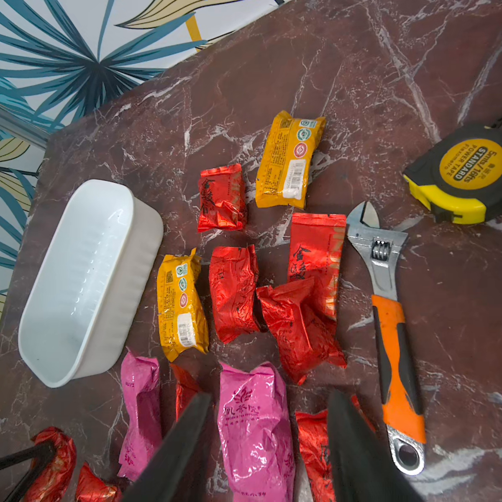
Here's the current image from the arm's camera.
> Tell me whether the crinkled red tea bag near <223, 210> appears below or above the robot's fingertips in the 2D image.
above
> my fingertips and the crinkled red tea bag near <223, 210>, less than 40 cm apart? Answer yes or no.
yes
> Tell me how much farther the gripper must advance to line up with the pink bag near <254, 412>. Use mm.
90 mm
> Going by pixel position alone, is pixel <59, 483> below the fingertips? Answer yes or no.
yes
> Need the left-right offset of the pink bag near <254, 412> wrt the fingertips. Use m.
0.012 m left
